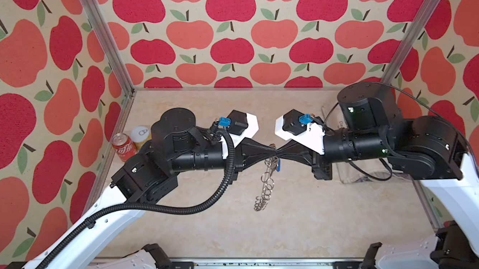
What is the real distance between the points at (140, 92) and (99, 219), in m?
0.92
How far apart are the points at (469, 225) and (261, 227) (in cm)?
56.4
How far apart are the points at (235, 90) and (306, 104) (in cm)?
34.1
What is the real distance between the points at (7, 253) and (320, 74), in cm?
121.5
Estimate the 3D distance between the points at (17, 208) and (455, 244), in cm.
98.2
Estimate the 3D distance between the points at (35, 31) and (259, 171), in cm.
71.8
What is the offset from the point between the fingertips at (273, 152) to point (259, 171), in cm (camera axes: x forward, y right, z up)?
0.0, -2.7, -3.7
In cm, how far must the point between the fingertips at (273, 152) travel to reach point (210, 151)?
12.9
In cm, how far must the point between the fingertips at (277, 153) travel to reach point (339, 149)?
13.4
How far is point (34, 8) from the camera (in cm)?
70.9
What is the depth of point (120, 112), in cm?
122.7
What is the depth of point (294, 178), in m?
0.95
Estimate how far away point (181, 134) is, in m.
0.41
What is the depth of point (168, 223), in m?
0.85
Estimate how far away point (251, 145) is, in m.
0.50
